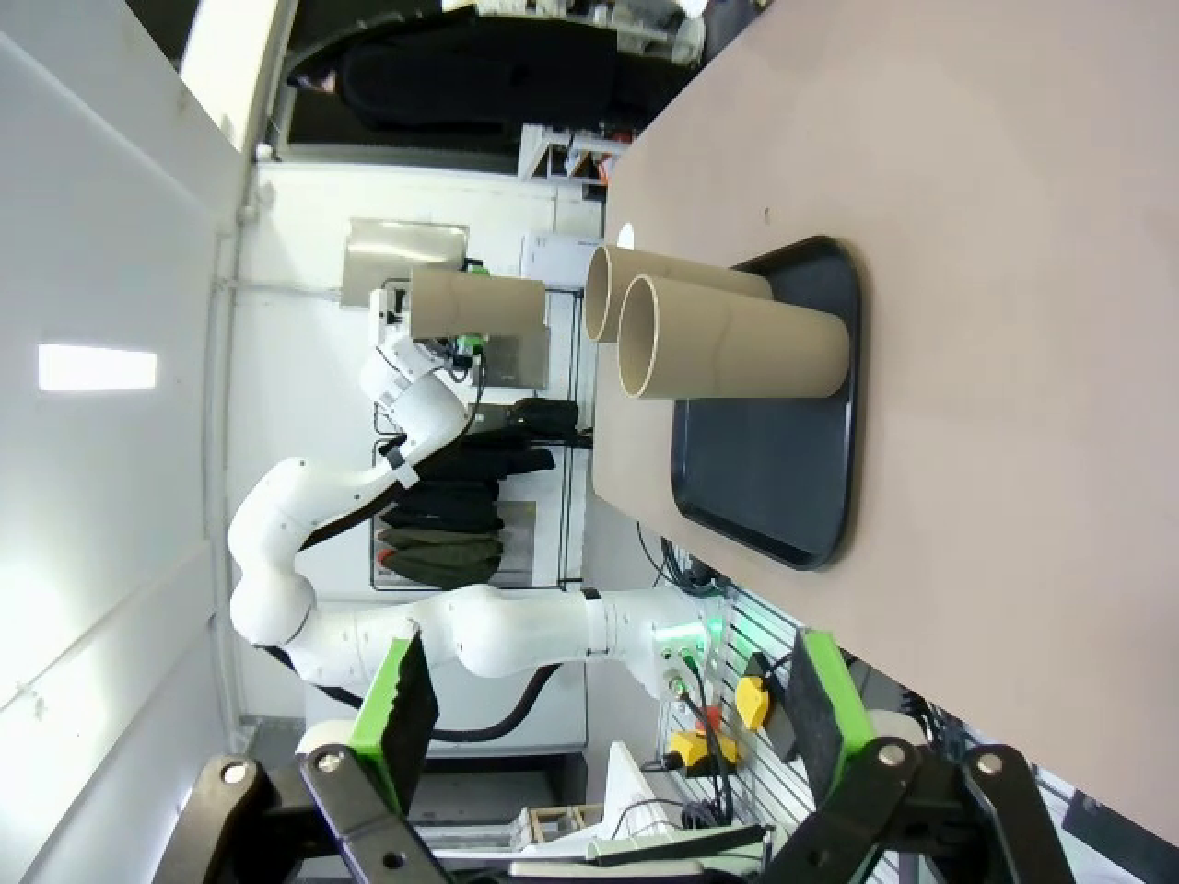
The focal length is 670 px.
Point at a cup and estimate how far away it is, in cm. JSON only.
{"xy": [693, 341], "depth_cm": 42.0}
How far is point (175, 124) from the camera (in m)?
2.352
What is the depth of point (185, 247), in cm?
289.3
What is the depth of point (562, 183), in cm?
407.9
